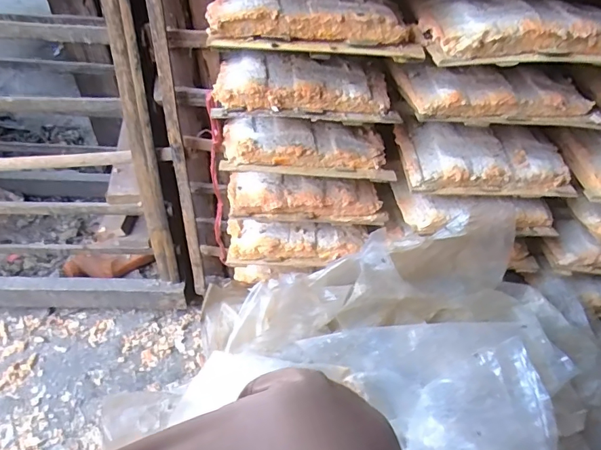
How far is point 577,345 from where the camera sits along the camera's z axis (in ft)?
2.12

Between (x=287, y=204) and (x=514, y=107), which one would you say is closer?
(x=514, y=107)

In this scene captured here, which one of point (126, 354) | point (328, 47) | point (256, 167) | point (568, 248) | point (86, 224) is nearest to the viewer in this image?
point (328, 47)

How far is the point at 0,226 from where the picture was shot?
1048 mm

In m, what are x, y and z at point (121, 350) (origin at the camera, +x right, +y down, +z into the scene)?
(-0.325, 0.228, 0.837)

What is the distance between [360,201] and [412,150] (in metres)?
0.10

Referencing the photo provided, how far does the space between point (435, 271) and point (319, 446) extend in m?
0.47

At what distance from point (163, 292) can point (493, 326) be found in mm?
571

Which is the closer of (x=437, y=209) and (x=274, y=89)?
(x=274, y=89)

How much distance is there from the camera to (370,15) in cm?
49.3

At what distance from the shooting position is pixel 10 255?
98.2 cm

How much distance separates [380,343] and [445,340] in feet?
0.27

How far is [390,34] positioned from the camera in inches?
19.98

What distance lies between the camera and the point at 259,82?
55.1 cm

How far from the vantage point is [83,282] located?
33.93 inches

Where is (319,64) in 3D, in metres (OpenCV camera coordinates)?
(0.024, -0.208, 0.598)

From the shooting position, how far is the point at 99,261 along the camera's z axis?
0.94 meters

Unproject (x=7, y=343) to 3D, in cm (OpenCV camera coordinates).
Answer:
(-54.8, 22.2, 86.2)

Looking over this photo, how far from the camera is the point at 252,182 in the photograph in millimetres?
677

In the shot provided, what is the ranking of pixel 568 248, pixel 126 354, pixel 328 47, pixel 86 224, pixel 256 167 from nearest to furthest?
pixel 328 47 < pixel 256 167 < pixel 568 248 < pixel 126 354 < pixel 86 224

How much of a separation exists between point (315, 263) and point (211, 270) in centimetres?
26.0

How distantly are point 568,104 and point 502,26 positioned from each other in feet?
0.48
